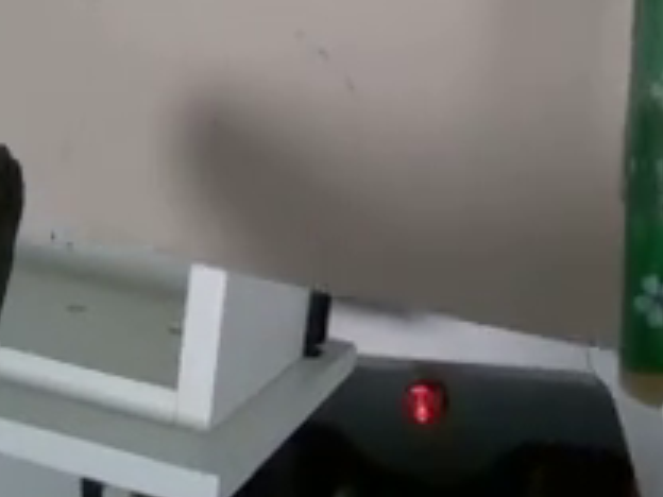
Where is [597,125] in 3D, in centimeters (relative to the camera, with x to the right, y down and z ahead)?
(3.6, -1.7, 14.1)

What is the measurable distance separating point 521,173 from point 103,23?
6.7 centimetres

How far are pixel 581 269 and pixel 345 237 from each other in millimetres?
34

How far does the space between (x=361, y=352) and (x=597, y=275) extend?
0.603 m

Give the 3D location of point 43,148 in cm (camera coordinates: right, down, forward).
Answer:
(-4.6, -1.6, 16.5)

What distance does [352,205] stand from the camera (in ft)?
0.501

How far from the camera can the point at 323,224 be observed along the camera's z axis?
0.507 feet

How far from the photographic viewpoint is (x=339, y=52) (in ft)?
0.489

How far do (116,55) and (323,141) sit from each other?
0.115ft

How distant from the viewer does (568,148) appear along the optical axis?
0.143 meters

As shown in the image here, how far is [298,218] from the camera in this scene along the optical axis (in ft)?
0.510

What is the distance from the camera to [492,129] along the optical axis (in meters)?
0.145

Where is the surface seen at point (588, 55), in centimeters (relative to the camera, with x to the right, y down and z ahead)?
(3.5, -2.6, 14.0)

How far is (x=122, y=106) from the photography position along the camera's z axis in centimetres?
16.0

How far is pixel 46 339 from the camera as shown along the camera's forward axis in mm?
539

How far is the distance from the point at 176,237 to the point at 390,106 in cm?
4.0

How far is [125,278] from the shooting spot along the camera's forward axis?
642 millimetres
